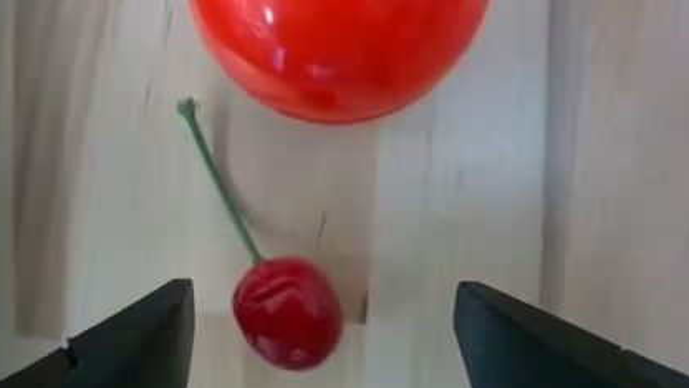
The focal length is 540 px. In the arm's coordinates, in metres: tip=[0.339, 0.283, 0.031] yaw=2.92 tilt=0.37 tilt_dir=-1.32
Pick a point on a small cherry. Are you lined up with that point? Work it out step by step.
Small cherry: pixel (287, 314)
Spot straight below the gripper: (328, 301)
Error right in the picture ≈ -0.008 m
Error up in the picture ≈ -0.003 m
Picture right, in the arm's axes = (cos(yaw), sin(yaw)) = (cos(2.92), sin(2.92)) = (-0.976, 0.220)
Picture up, in the arm's axes = (-sin(yaw), cos(yaw)) = (-0.220, -0.976)
Move = error right · picture right + error up · picture up = -0.008 · (-0.976, 0.220) + (-0.003) · (-0.220, -0.976) = (0.008, 0.001) m
Goal = tip + move = (0.339, 0.283) + (0.008, 0.001) = (0.347, 0.284) m
Length of the move = √(0.008² + 0.001²) = 0.008 m
Lined up (within 0.02 m)? 0.008 < 0.02, so yes
